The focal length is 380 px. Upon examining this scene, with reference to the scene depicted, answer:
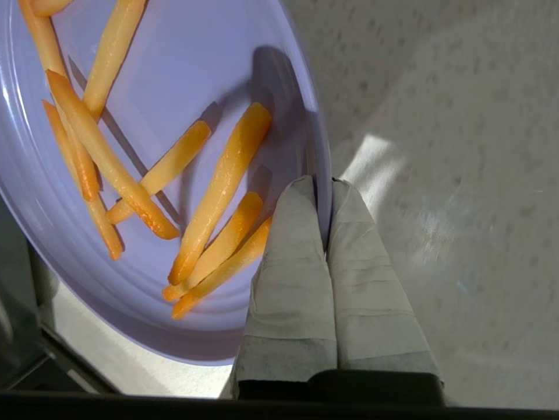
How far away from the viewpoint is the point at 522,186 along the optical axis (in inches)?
6.22

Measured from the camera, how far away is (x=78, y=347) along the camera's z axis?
1.674 ft

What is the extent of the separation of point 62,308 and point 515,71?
1.697 feet

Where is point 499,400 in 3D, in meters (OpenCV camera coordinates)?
(0.127, 0.109, 0.211)

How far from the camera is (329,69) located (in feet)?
0.579

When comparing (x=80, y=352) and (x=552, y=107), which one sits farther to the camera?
(x=80, y=352)

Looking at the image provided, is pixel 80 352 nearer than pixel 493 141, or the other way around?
pixel 493 141

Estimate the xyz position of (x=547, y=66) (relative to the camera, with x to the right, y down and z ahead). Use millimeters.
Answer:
(102, -55, 140)

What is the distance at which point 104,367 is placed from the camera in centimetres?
49.6

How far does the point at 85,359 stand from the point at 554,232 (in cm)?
56.3

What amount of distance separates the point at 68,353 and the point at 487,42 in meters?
0.607

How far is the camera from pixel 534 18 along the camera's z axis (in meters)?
0.136

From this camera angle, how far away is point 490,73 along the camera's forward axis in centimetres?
15.0

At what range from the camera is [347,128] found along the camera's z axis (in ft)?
0.608

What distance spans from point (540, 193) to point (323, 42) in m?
0.116

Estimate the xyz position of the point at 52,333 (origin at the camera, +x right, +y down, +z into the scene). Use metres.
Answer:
(-0.325, 0.178, 0.535)

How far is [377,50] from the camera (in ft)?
0.531

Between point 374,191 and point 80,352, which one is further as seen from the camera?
point 80,352

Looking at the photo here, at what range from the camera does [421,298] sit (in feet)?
0.691
